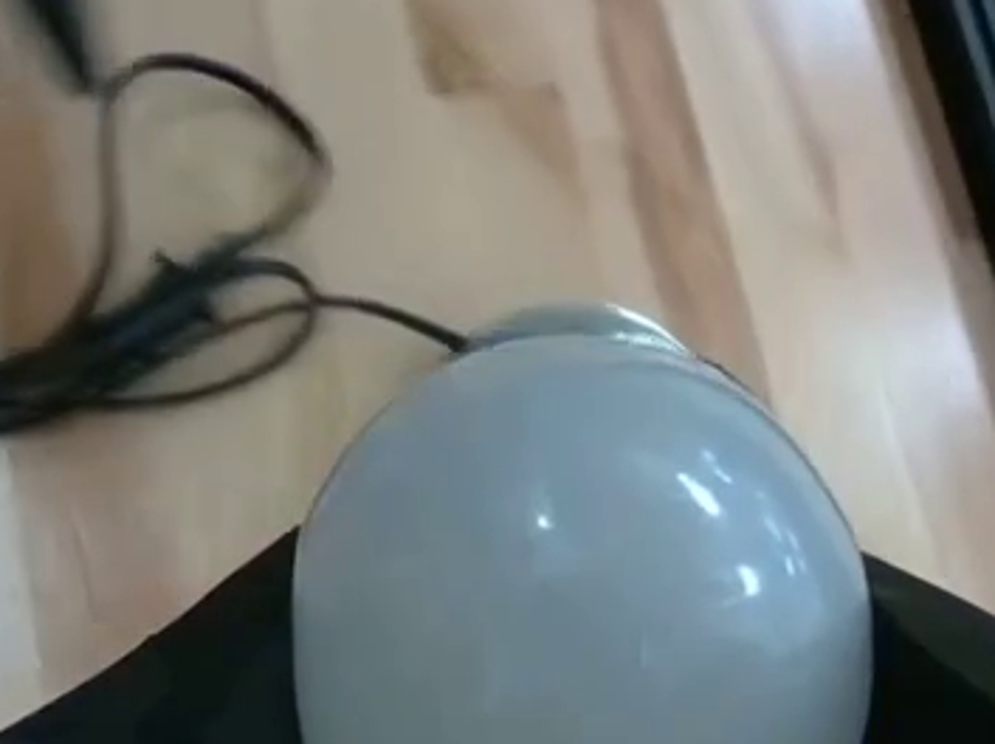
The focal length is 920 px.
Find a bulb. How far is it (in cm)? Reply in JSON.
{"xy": [584, 596], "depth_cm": 7.6}
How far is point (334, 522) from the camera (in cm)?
8.4
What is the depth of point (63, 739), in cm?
5.8
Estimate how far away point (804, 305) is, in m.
0.315
